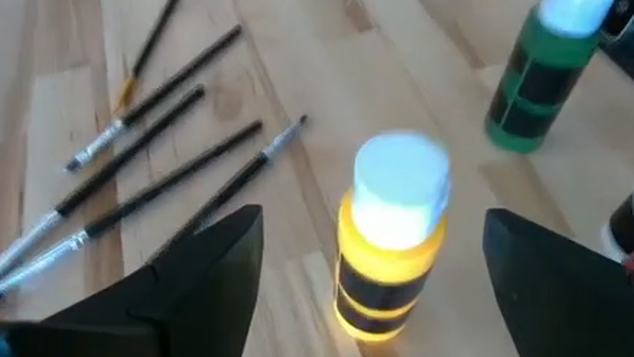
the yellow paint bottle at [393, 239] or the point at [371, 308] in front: The yellow paint bottle at [393, 239].
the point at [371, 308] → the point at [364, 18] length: 23 cm.
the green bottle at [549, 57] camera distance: 20 cm.
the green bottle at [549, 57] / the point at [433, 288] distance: 12 cm.
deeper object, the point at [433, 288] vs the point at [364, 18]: The point at [364, 18].
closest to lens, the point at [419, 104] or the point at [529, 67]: The point at [529, 67].
